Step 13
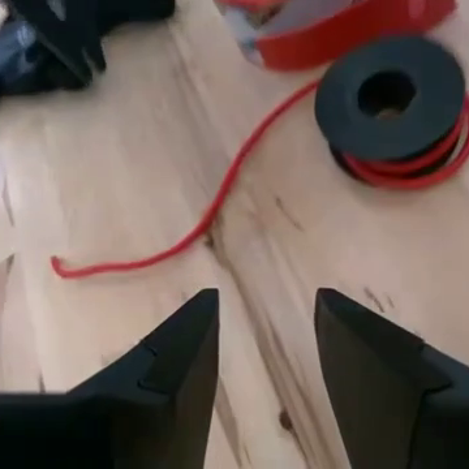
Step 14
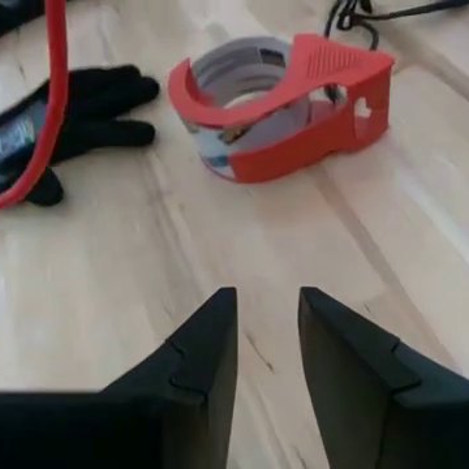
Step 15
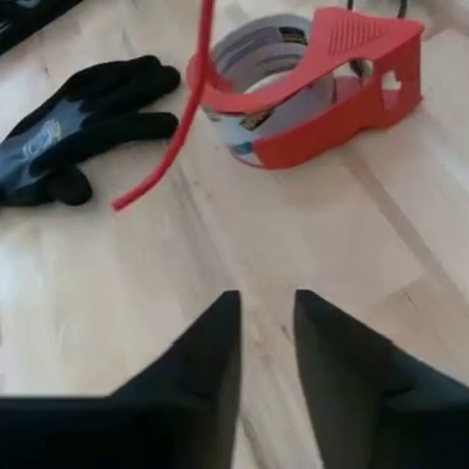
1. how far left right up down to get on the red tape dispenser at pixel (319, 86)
Move 1.5 inches right and 1.9 inches up.
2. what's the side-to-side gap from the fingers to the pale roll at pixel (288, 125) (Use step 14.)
0.9 inches right.
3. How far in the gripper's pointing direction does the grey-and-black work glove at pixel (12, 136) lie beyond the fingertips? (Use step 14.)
About 10.5 inches along the axis.
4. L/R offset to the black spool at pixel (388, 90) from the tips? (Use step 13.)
2.7 inches right or so.
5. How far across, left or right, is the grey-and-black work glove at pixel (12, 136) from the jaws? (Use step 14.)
Close to 7.8 inches left.
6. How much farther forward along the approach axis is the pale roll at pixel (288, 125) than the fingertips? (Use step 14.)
Close to 6.2 inches.
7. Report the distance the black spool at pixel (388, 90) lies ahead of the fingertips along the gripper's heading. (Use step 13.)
I'd say 4.9 inches.
